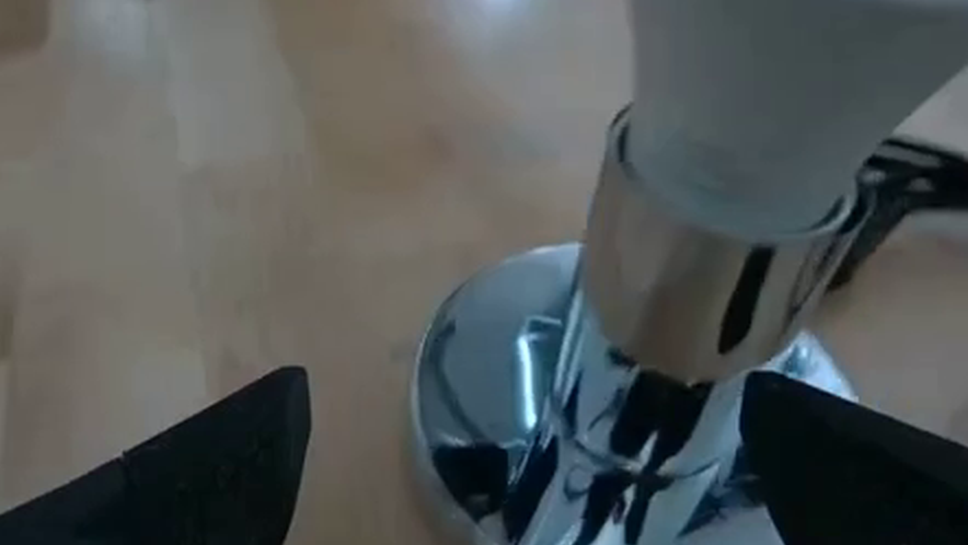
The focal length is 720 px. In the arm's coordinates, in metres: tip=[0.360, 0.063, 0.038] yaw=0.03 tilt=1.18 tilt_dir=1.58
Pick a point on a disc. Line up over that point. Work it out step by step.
Disc: pixel (520, 392)
Spot straight below the gripper: (505, 509)
Offset right in the image ≈ 0.004 m
Offset up in the image ≈ 0.024 m
Image right, in the arm's axes = (cos(yaw), sin(yaw)) = (cos(0.03), sin(0.03)) = (1.000, 0.030)
Image up, in the arm's axes = (-sin(yaw), cos(yaw)) = (-0.030, 1.000)
Move = offset right × image right + offset up × image up = 0.004 × (1.000, 0.030) + 0.024 × (-0.030, 1.000) = (0.003, 0.024) m
Target = tip + move = (0.360, 0.063) + (0.003, 0.024) = (0.363, 0.087) m
Distance to move = √(0.003² + 0.024²) = 0.024 m
Lined up already (within 0.02 m)? 0.024 ≥ 0.02, so no
